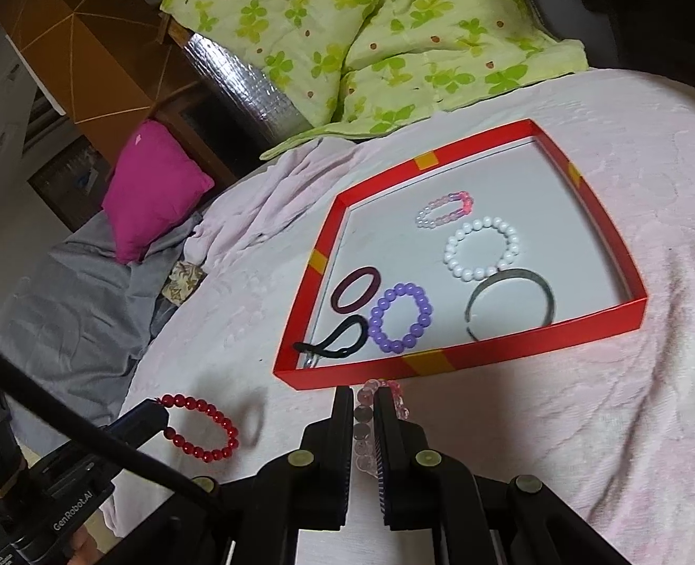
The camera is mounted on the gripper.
[request] How much distance lies between the spot at (x=418, y=379) and the spot at (x=432, y=254), point to point (millimeters)?
[reply] Approximately 115 millimeters
[request] How much distance lies between the spot at (x=635, y=276) and the spot at (x=209, y=323), point to point (millimeters)?
[reply] Approximately 522 millimeters
[request] How much distance lies between the spot at (x=372, y=280) and the spot at (x=225, y=274), point to point (millimeters)?
[reply] Approximately 408 millimeters
[request] How far into the scene is the spot at (x=432, y=254), counting from the camera (millimeters)?
[reply] Approximately 273 millimeters
[request] distance from camera to the spot at (x=635, y=276) (millimeters)?
[reply] Approximately 130 millimeters
